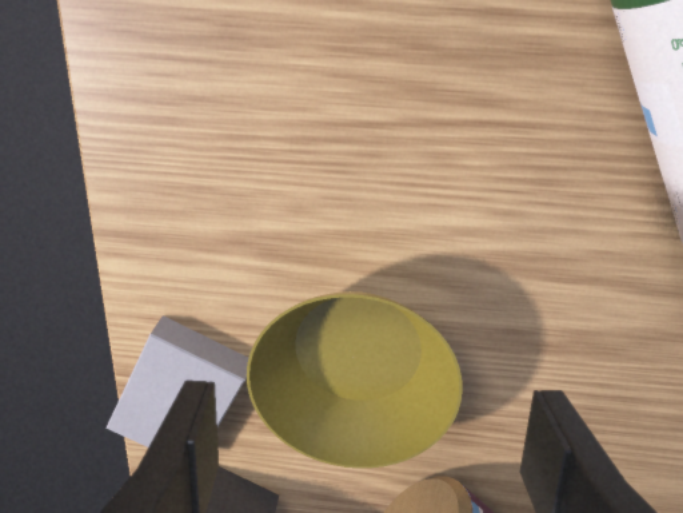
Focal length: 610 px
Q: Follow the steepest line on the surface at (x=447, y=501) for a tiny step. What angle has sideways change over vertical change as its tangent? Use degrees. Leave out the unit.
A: 0
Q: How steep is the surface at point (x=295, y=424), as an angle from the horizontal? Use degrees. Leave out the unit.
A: 62
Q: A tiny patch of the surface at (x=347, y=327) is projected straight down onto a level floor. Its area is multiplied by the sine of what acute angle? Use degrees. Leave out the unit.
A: 90
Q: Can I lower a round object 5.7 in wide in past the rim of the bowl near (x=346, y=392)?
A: nope
